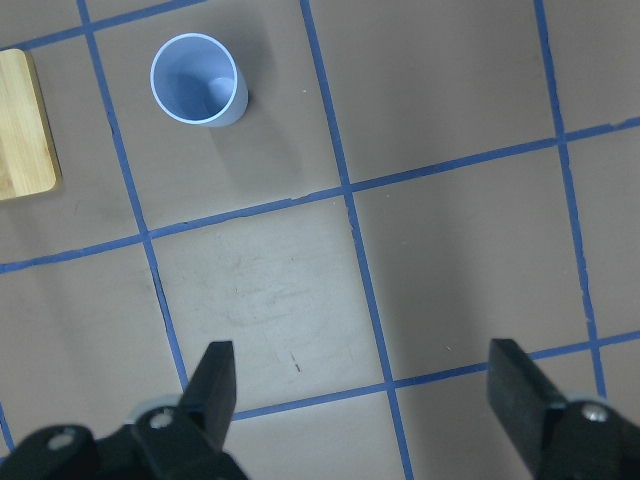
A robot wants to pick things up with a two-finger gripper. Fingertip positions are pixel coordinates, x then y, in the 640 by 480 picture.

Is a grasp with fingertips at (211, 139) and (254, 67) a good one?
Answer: Yes

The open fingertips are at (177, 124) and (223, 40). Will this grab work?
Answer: Yes

